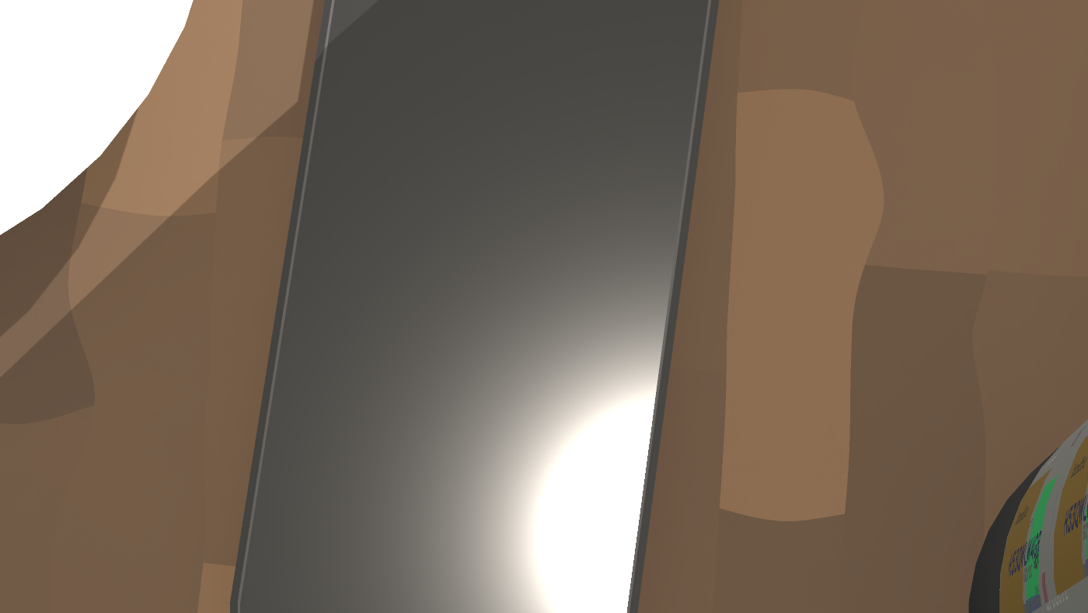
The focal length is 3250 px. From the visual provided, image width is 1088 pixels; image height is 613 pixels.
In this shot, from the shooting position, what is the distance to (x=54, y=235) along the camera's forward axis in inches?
23.63

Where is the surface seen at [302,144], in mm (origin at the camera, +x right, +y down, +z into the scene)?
(-44, -30, 597)

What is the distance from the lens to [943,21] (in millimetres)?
609

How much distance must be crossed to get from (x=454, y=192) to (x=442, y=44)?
28 mm

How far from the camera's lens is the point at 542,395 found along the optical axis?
58.7 cm

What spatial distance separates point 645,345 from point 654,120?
1.66 inches

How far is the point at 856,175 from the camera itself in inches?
23.76

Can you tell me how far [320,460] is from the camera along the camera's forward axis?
1.917 feet

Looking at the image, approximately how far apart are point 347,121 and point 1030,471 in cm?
14.0

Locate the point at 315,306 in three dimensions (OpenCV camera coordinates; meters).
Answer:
(-0.042, 0.000, 0.590)

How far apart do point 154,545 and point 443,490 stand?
54mm

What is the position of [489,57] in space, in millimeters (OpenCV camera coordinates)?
(-10, -46, 599)

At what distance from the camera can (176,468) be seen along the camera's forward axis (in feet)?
1.943

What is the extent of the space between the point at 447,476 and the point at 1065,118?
0.134 m

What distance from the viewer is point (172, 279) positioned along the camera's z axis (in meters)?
0.599

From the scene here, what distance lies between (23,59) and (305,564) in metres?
0.107

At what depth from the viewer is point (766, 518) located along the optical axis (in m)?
0.591

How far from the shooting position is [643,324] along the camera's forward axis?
0.589 metres
